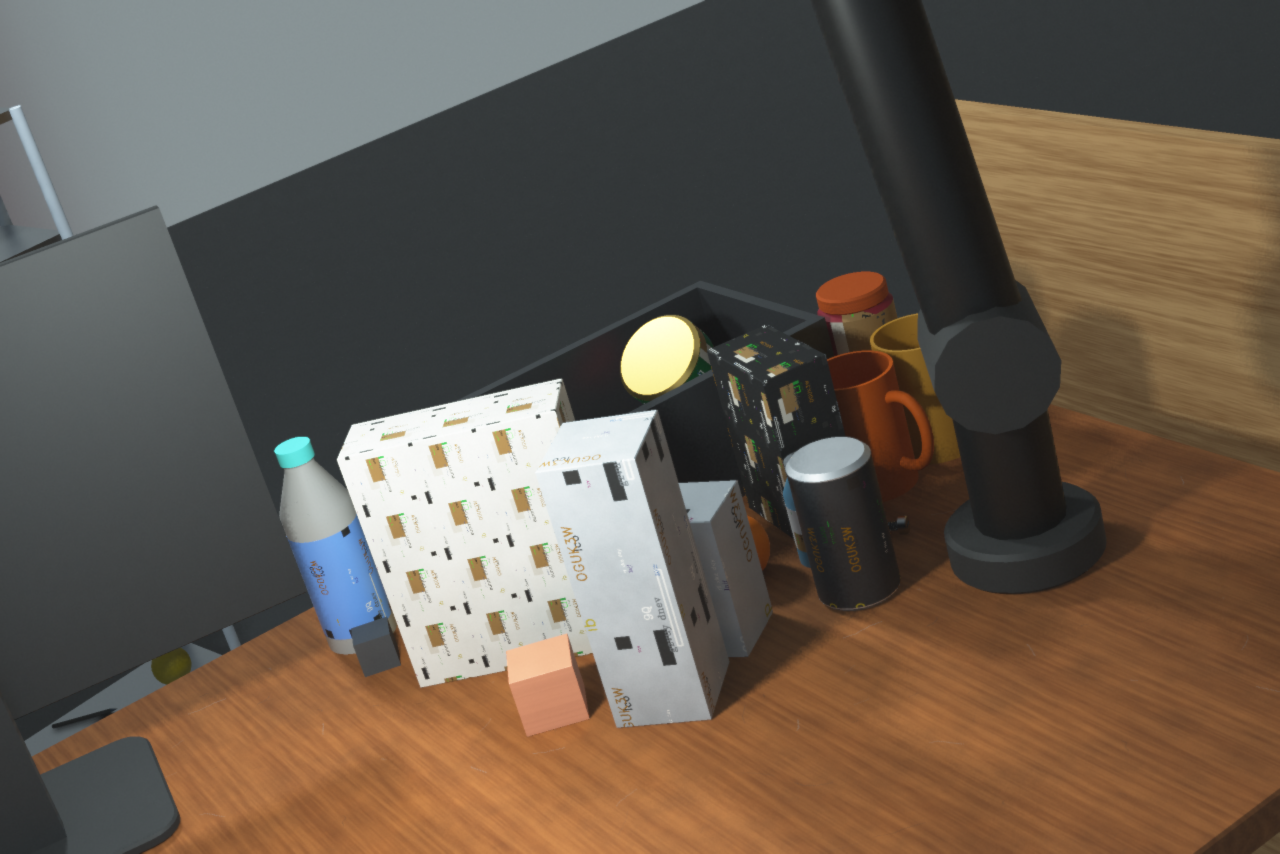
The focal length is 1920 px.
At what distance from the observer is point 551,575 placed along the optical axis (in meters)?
1.500

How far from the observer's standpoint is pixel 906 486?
5.355 feet

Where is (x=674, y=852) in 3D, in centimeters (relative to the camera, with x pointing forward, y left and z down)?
(127.3, -2.3, 28.2)

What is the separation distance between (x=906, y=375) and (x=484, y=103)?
493.6 centimetres

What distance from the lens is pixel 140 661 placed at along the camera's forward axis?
148.0cm

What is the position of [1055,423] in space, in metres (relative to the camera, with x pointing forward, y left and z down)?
(1.675, -0.362, -0.003)

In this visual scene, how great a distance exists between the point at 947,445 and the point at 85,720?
2038mm

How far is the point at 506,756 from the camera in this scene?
1429mm

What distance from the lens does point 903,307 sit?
394.1 cm

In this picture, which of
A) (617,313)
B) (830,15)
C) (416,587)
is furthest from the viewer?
(617,313)

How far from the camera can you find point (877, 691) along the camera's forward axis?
1379mm

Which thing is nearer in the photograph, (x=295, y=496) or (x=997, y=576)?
(x=997, y=576)

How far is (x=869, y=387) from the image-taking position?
5.205 ft

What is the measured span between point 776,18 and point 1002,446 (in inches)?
203.87

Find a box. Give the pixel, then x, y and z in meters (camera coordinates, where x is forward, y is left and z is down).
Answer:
[634,568], at (1.354, 0.004, 0.100)

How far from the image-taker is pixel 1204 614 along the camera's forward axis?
135.9 cm

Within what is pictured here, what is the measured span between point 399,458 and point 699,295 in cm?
48.9
